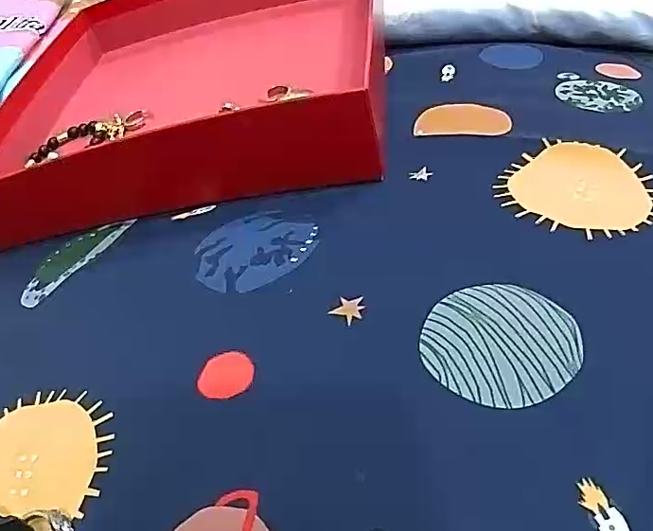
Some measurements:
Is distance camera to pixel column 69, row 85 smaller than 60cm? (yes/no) Yes.
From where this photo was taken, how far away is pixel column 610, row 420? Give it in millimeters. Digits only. 141
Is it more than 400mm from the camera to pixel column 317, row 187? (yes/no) No.
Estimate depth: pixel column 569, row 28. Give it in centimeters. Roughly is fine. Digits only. 37
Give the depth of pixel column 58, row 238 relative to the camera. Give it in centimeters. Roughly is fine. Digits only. 29
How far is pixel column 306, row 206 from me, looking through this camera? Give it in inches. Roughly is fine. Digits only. 10
